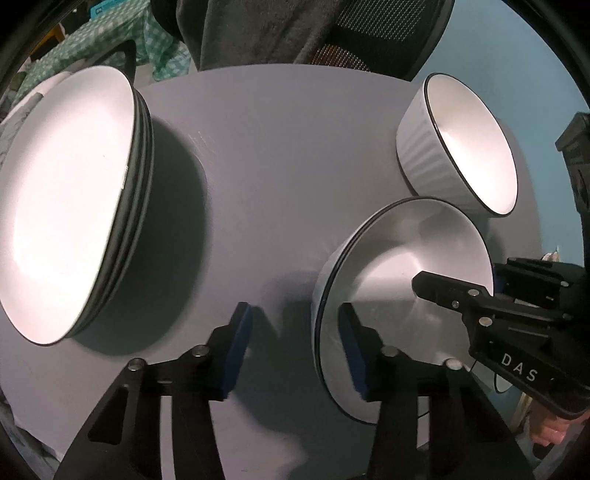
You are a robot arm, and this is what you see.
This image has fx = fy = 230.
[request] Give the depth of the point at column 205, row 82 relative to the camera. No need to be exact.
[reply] 13 cm, roughly.
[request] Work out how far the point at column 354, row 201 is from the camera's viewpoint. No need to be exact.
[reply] Maybe 15 cm.
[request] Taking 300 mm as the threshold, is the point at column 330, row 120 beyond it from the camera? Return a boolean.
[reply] False
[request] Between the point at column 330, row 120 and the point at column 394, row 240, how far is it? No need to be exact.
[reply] Roughly 10 cm.
